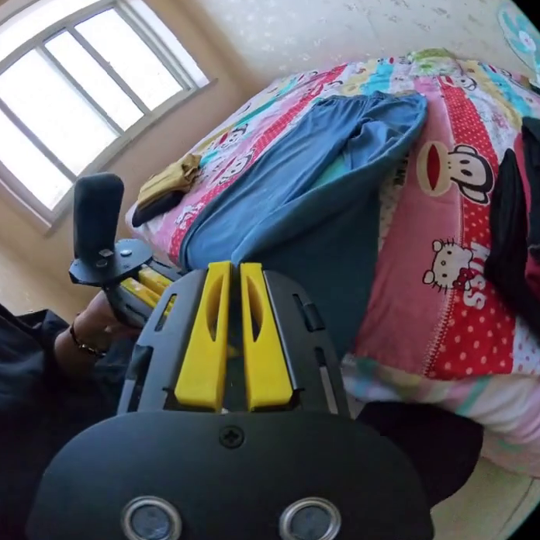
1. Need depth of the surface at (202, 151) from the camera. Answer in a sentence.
The range from the camera to the surface at (202, 151) is 1082 millimetres.
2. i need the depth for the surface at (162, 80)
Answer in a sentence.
Seen from the camera, the surface at (162, 80) lies at a depth of 1417 millimetres.
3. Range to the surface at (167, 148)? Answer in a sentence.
The depth at the surface at (167, 148) is 1514 millimetres.
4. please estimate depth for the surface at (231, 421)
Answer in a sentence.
The camera is separated from the surface at (231, 421) by 49 millimetres.
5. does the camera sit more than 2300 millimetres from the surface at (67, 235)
no
